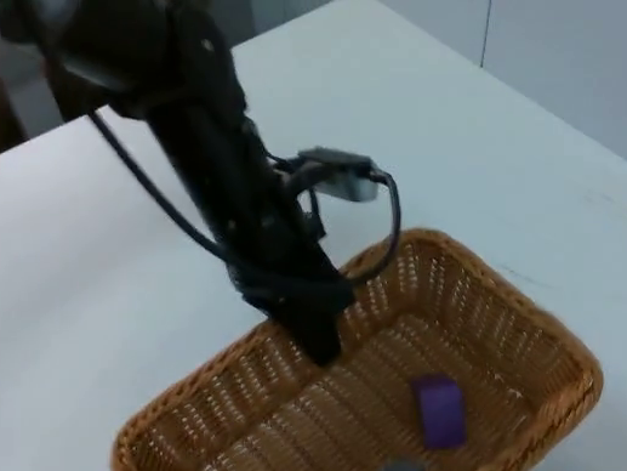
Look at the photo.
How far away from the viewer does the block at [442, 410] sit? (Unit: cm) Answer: The block at [442, 410] sits about 54.4 centimeters away.
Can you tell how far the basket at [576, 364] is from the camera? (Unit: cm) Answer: The basket at [576, 364] sits about 52.6 centimeters away.
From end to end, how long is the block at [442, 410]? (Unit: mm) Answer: I'd say 58 millimeters.
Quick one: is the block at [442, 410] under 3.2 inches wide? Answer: yep
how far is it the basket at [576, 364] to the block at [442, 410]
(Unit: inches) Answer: That's roughly 4.0 inches.
